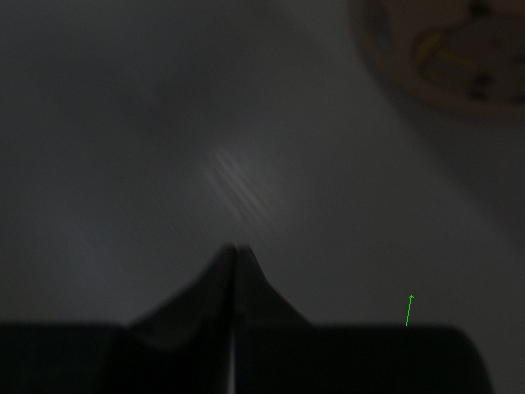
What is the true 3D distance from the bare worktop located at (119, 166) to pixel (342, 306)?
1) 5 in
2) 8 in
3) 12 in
2
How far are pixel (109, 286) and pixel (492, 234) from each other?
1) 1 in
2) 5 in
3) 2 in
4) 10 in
4
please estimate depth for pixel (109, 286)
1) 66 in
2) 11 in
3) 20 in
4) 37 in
2
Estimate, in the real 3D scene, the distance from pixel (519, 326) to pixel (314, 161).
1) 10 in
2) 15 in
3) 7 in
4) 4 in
3
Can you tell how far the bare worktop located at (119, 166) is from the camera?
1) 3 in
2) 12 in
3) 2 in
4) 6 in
2
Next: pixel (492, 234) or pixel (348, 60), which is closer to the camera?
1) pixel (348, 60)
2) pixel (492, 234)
2
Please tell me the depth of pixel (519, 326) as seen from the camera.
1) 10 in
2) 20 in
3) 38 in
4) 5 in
1
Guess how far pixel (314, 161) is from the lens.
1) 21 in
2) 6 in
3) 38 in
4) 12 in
4
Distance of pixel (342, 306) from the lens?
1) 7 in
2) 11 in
2
